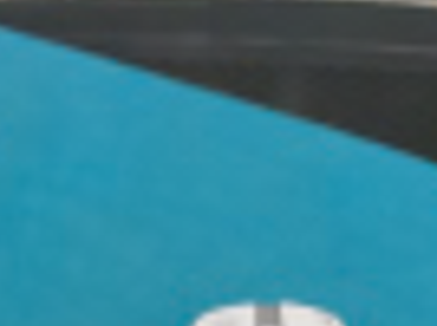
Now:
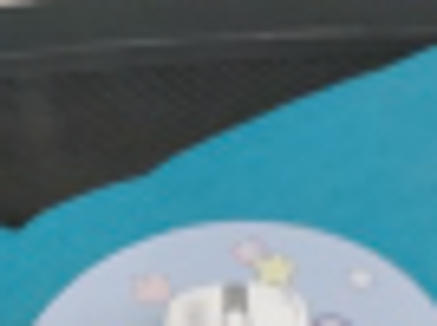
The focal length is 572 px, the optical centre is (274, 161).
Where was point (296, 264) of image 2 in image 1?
out of view
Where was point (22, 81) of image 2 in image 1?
[318, 68]
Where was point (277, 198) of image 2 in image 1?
out of view
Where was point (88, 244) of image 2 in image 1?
out of view
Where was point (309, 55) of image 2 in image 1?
out of view
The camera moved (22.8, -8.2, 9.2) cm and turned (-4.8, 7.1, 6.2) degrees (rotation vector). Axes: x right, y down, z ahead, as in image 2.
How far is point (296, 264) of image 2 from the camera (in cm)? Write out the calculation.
Same point in image 1: out of view, so can't triangulate
Depth by eye ≈ 27.4 cm
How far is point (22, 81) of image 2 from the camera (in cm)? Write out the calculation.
Same point in image 1: (318, 68)
Lens distortion: too large to triangulate
Depth by eye ≈ 58.0 cm
